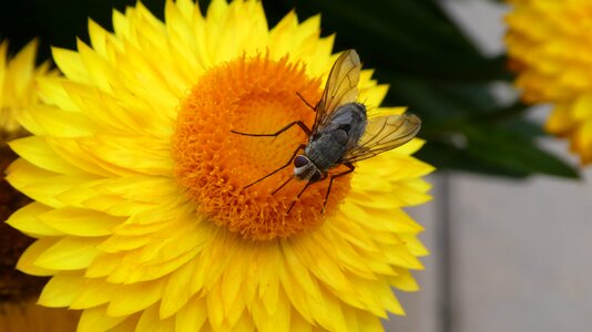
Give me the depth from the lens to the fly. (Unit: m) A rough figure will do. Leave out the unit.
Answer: 0.12
